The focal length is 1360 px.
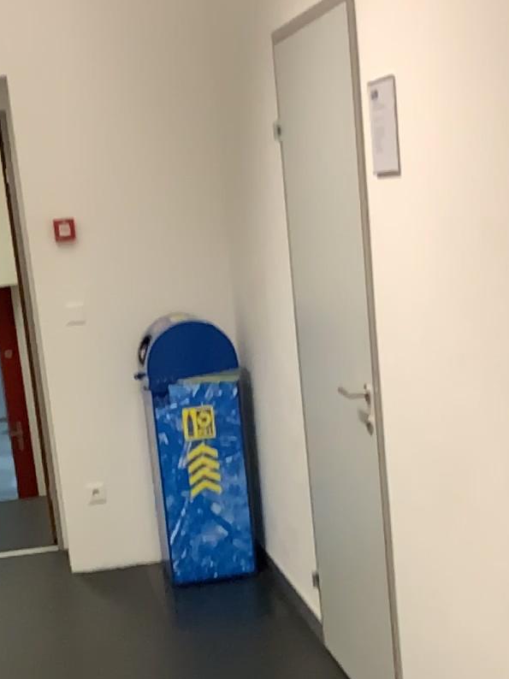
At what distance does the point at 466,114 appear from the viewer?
271cm

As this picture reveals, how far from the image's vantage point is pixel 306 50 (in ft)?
13.2

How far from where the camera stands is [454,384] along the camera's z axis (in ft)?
9.68

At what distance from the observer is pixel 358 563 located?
3.91 m

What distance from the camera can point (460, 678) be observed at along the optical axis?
10.2 feet

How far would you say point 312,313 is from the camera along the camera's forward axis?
4.40 m

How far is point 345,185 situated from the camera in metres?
3.76
